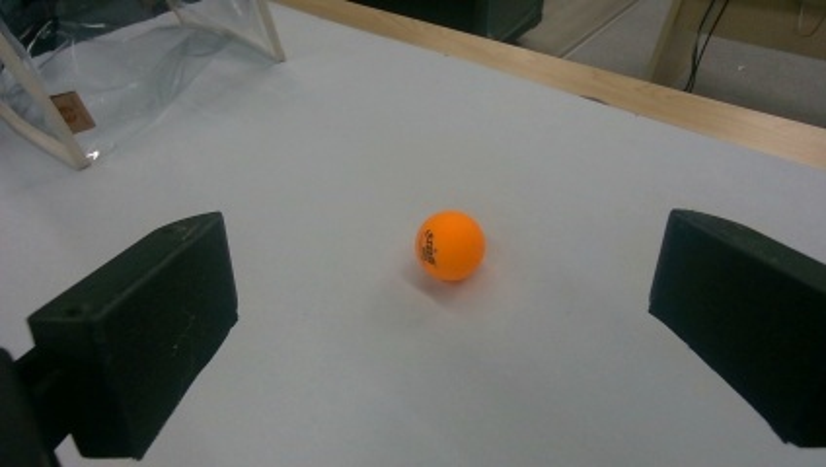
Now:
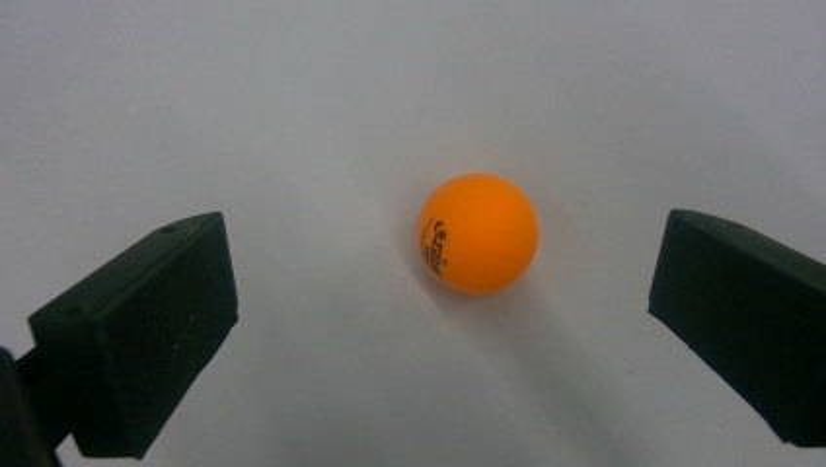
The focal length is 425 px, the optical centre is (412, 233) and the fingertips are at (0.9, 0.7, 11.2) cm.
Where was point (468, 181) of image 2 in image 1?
[443, 212]
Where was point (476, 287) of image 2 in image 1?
[456, 271]
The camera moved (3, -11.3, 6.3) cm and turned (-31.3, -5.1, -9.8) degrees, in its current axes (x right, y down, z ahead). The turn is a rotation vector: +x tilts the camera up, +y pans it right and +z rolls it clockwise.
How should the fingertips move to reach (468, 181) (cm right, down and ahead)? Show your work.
Match in image 1: (443, 212)
Lens distortion: small
Corrected for the turn = (443, 212) rotated by (31.3, 5.1, 9.8) degrees = (519, -44)
Shift in y = -44 − 181 = -225 px
Pixels from centre = -44 − 233 = -277 px
Depth = (focal length × move down − pixels from centre × move ahead) / shift = (425 × (-11.3) − (-277) × 6.3) / (-225) = (-4802.5 − (-1745.1)) / (-225) = -3057.4 / (-225) = 13.6 cm
Right of the camera = (x − centre x) × depth / focal length = (468 − 412) × 13.6 / 425 = 1.8 cm
Down from the camera = (y − centre y) × depth / focal length = (181 − 233) × 13.6 / 425 = -1.7 cm
From the fingertips = (right, down, depth) − fingertips = (1.8, -1.7, 13.6) − (0.9, 0.7, 11.2) = (0.9, -2.4, 2.4) cm
If I closed now, would that point be between the fingertips? no
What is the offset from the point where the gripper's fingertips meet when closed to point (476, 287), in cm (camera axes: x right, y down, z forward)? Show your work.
Match in image 1: (456, 271)
Lens distortion: small
Corrected for the turn = (456, 271) rotated by (31.3, 5.1, 9.8) degrees = (516, 36)
Shift in y = 36 − 287 = -251 px
Pixels from centre = 36 − 233 = -197 px
Depth = (focal length × move down − pixels from centre × move ahead) / shift = (425 × (-11.3) − (-197) × 6.3) / (-251) = (-4802.5 − (-1241.1)) / (-251) = -3561.4 / (-251) = 14.2 cm
Right of the camera = (x − centre x) × depth / focal length = (476 − 412) × 14.2 / 425 = 2.1 cm
Down from the camera = (y − centre y) × depth / focal length = (287 − 233) × 14.2 / 425 = 1.8 cm
From the fingertips = (right, down, depth) − fingertips = (2.1, 1.8, 14.2) − (0.9, 0.7, 11.2) = (1.2, 1.1, 3.0) cm
If I closed now, would that point be between the fingertips? no
